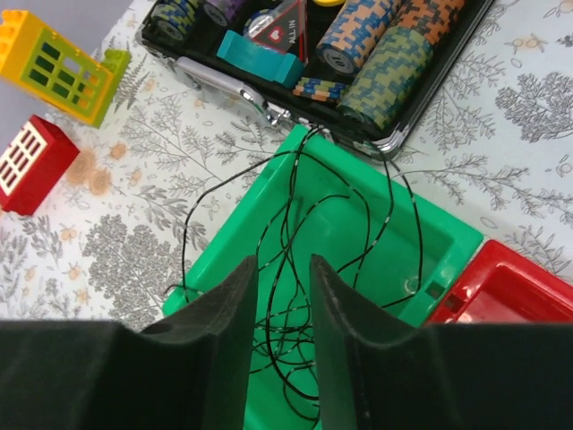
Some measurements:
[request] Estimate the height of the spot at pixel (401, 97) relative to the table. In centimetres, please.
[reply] Around 3.5cm.
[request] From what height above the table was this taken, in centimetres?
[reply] Around 25.8cm.
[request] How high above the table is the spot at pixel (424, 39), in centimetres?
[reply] Around 4.3cm.
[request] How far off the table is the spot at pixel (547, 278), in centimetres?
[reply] Around 8.0cm.
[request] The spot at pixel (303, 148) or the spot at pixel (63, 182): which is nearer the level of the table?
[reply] The spot at pixel (63, 182).
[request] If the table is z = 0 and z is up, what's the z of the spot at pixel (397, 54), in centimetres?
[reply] Around 4.7cm.
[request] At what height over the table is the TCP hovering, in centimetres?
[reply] Around 12.0cm.
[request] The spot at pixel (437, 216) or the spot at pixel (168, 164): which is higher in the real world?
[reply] The spot at pixel (437, 216).
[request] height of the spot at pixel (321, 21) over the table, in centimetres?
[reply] Around 1.9cm.
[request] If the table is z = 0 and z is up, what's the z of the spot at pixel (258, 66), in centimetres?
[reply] Around 2.9cm.
